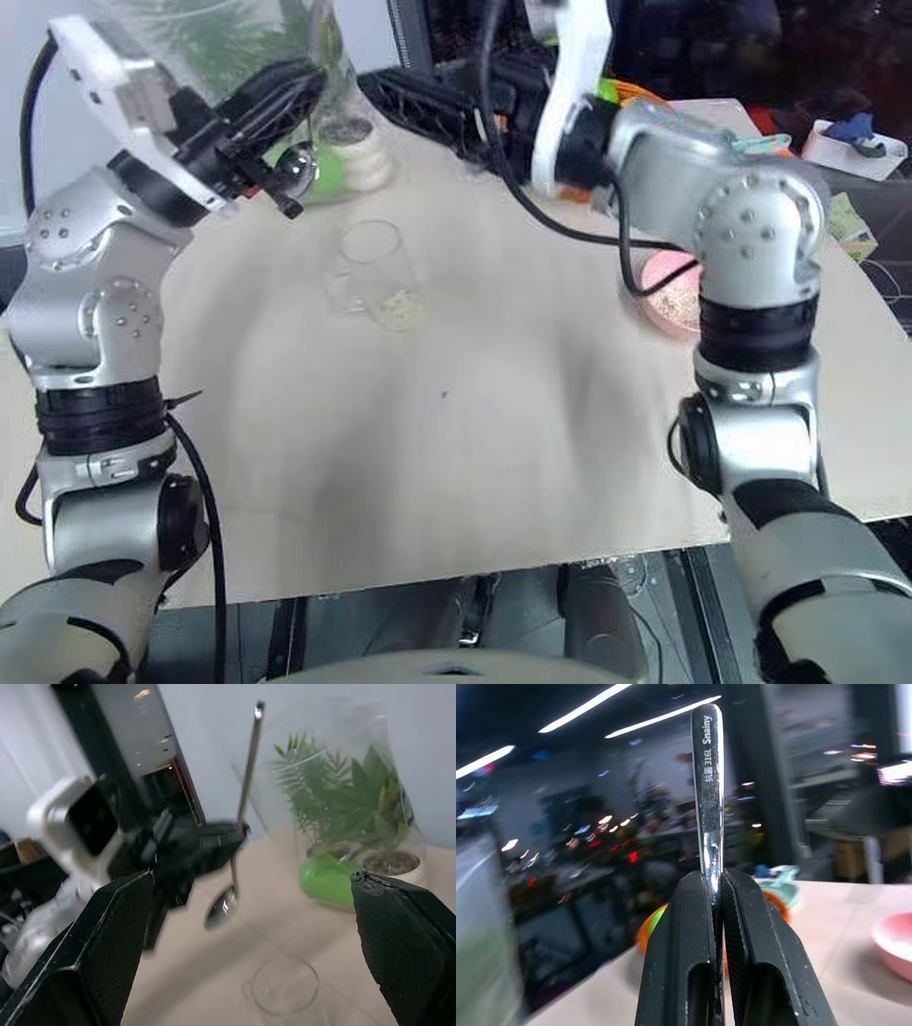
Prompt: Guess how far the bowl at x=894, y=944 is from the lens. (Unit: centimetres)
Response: 39.9 cm

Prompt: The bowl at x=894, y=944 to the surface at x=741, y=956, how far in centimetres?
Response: 45.5 cm

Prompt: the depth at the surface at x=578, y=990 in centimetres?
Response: 53.9 cm

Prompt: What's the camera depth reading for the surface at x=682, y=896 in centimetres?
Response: 7.7 cm

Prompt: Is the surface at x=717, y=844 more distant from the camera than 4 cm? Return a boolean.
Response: True

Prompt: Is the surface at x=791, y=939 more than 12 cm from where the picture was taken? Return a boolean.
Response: False

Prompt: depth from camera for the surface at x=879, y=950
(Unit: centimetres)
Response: 36.5 cm

